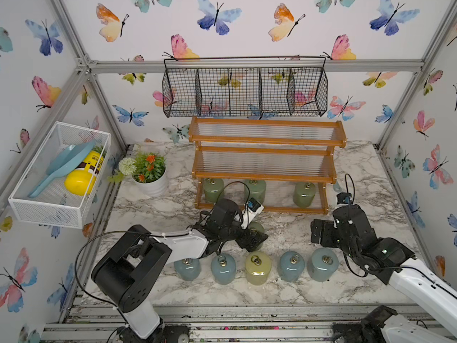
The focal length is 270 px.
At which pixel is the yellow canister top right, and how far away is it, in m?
(258, 265), 0.801 m
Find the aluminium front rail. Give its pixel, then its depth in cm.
(261, 331), 77.4 cm
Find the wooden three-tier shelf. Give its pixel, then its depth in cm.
(288, 165), 116.5 cm
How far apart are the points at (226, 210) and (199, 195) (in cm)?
34.9
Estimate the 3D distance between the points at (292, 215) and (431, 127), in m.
0.578
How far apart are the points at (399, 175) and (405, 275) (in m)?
0.756
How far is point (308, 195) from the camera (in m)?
0.975
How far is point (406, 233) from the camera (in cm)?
96.6
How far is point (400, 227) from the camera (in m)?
0.985
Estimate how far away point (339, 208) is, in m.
0.644
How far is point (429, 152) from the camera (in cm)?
95.3
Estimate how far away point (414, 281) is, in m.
0.497
